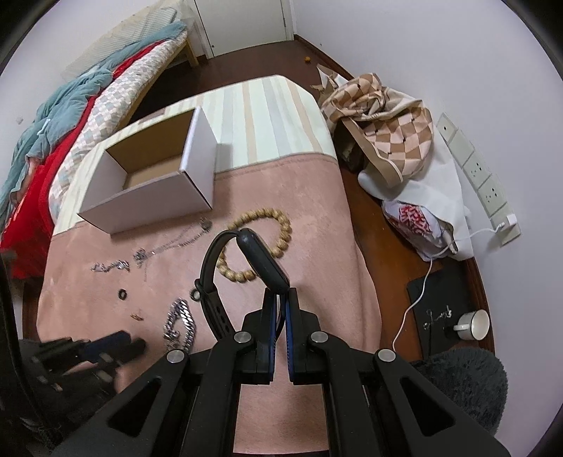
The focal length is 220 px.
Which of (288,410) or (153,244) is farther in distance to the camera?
(153,244)

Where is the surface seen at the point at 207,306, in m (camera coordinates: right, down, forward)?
(-0.040, 0.037, 0.111)

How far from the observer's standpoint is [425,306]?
52.0cm

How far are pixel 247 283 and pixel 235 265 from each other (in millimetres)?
23

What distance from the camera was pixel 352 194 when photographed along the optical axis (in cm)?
71.9

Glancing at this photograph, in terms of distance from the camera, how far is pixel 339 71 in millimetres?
1065

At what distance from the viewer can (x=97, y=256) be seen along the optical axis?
239 mm

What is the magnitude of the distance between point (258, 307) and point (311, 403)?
0.339 ft

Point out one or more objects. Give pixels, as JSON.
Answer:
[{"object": "cup", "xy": [473, 323]}, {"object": "black watch band", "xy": [262, 260]}, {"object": "open white box", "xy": [151, 176]}]

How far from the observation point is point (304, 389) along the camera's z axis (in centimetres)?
15.5

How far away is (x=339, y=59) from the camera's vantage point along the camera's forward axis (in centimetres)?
101.1

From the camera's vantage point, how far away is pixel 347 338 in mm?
169

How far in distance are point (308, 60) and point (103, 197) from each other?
1694mm

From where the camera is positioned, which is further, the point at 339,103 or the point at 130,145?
the point at 339,103

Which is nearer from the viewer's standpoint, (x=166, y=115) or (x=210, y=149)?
(x=210, y=149)

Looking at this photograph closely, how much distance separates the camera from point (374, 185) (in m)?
0.642

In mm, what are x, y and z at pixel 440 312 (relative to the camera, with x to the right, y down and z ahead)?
(488, 225, 501)

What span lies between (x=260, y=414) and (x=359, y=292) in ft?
0.483
